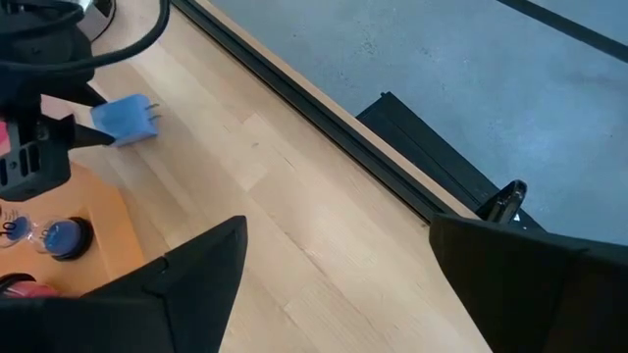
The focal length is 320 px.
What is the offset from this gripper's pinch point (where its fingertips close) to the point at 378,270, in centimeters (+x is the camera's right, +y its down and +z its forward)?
(4.9, 6.6, 17.7)

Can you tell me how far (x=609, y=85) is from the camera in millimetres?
1184

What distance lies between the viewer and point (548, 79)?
4.035 ft

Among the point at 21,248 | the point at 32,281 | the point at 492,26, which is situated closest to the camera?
the point at 32,281

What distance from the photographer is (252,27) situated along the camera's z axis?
1.539 m

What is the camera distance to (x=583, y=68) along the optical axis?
1.225m

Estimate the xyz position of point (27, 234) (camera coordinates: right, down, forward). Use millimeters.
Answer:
(-249, 52, 278)

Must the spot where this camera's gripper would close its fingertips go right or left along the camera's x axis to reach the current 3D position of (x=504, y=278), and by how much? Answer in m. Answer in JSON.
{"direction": "right", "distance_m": 0.034}

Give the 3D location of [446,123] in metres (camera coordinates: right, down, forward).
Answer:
(0.523, -0.203, 1.229)

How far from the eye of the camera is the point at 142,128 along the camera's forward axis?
1.174ft

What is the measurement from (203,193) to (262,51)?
0.181m

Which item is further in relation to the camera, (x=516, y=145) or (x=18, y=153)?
(x=516, y=145)

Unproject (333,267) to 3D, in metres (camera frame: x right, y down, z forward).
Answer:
(0.020, 0.084, 0.293)

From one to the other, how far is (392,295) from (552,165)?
1.155m

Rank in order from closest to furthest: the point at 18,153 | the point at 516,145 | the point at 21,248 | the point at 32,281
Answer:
the point at 18,153
the point at 32,281
the point at 21,248
the point at 516,145

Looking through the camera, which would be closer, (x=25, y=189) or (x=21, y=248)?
(x=25, y=189)

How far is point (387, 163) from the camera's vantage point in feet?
0.984

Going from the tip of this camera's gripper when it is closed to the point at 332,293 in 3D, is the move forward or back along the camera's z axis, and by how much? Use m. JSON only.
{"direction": "forward", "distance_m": 0.176}

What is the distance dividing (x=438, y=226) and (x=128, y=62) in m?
0.458

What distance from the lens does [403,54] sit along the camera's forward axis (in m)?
1.367

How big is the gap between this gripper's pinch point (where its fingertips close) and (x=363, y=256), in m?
0.195

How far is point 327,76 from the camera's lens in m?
1.381

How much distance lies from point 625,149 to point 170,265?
1.524 m

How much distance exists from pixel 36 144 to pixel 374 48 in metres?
1.361

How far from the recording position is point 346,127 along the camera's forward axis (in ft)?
1.049

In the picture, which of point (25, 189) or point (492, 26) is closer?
point (25, 189)
